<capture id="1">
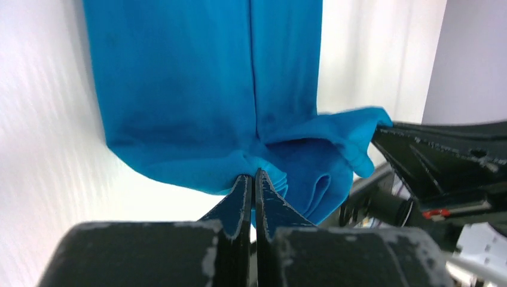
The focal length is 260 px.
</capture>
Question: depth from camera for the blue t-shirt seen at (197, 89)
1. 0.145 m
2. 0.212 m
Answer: 2

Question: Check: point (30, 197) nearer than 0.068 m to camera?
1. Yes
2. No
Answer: 2

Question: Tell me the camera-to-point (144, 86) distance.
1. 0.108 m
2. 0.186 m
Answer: 2

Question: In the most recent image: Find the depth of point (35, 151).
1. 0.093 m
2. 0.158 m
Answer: 2

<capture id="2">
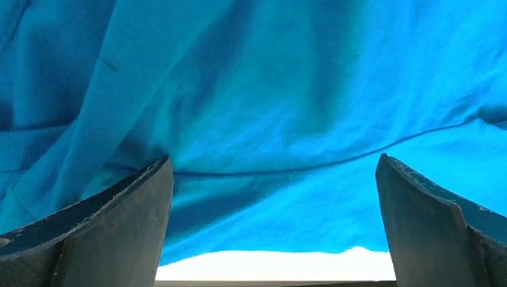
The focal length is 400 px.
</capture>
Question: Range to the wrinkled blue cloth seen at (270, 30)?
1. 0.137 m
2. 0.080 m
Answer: 1

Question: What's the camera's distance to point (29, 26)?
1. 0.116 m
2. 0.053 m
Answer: 1

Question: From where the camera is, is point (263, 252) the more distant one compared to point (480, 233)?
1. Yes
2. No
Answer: 1

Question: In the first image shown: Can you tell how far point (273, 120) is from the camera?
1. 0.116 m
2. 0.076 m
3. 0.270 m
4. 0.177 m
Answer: 3

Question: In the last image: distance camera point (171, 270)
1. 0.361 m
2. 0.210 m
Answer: 2

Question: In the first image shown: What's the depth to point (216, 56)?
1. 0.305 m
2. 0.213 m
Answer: 2

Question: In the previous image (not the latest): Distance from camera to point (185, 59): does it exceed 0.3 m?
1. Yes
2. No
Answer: 2

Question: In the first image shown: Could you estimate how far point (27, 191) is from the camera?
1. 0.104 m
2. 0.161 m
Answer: 2

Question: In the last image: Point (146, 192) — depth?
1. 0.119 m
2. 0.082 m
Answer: 1

